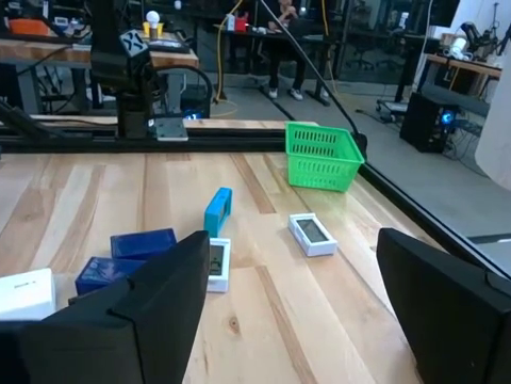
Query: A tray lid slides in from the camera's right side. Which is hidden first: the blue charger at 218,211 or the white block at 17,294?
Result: the blue charger
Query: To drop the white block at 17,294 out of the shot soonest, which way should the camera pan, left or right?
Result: right
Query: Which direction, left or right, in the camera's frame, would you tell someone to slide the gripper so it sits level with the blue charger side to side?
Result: left
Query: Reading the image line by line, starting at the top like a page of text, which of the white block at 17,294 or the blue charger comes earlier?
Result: the blue charger
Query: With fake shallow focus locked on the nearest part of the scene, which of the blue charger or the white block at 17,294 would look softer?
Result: the blue charger
